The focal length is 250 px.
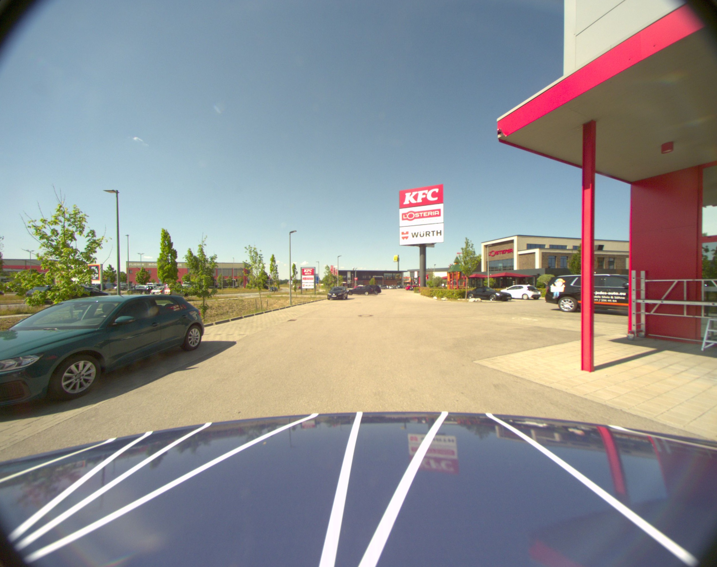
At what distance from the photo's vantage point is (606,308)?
11.8 m

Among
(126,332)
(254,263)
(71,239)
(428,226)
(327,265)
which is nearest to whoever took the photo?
(126,332)

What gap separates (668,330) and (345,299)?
23914 millimetres

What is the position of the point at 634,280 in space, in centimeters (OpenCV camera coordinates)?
(652, -15, 597)

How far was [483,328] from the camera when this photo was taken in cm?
877

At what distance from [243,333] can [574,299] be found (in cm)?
1567

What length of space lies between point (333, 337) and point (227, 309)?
1804cm

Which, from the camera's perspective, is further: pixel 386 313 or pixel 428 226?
pixel 428 226

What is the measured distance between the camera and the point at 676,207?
19.2 feet

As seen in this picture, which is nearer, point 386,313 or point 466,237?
point 386,313

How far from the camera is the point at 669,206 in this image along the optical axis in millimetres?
5956

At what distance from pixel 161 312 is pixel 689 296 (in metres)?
12.1

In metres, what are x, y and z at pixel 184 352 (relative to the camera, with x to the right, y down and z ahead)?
(-4.08, 1.54, 5.85)

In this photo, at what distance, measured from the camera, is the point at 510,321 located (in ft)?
35.4

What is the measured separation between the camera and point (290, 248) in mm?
20132

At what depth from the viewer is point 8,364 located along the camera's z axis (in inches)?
123

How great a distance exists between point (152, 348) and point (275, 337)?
3.46m

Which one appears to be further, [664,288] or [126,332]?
[664,288]

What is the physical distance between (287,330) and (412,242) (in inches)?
1620

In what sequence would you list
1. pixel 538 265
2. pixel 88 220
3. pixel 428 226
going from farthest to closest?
pixel 428 226, pixel 538 265, pixel 88 220

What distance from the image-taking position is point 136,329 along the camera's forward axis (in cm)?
472

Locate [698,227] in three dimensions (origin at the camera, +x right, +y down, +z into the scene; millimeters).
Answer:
(7501, -1294, 5579)

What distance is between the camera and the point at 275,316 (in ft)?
45.9
